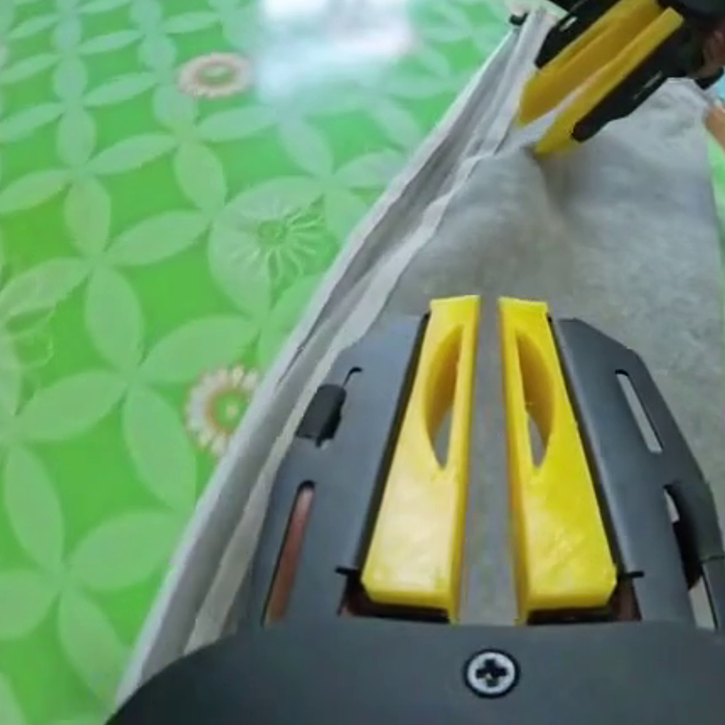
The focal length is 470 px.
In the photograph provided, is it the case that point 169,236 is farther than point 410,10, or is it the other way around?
point 410,10

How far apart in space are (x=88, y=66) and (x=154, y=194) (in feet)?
0.710

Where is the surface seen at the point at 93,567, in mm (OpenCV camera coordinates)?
(-169, 124, 258)

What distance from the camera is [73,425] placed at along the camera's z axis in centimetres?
28.6

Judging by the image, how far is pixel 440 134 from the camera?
1.297 feet

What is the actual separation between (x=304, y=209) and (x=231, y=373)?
0.465 feet

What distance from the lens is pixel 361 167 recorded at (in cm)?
38.7

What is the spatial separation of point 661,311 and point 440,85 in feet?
1.076

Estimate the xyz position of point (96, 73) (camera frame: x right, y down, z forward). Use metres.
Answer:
(-0.290, -0.279, 0.397)

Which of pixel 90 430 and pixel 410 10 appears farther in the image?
pixel 410 10

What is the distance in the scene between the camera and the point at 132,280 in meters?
0.325

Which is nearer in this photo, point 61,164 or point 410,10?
point 61,164

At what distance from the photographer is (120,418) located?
0.292 meters

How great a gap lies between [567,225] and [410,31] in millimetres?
323

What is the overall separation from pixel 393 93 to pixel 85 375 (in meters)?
0.375

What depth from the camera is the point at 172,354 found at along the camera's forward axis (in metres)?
0.311

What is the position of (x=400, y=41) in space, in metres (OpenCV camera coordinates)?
(0.028, -0.369, 0.469)

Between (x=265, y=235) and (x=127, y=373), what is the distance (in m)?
0.141

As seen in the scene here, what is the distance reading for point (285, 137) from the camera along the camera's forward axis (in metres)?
0.390

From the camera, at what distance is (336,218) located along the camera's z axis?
36.5cm

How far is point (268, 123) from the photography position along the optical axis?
1.293 ft
